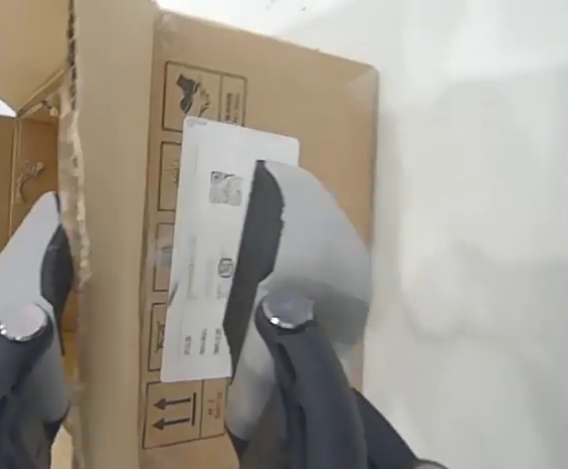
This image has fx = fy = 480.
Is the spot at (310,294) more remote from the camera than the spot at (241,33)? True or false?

False.

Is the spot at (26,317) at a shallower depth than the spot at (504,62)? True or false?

True.

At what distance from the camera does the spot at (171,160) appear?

Looks like 22.1 centimetres.

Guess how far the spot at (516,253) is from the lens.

Close to 25.3 centimetres.

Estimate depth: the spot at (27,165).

40.7 centimetres or so.

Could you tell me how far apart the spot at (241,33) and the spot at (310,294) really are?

18.5 centimetres

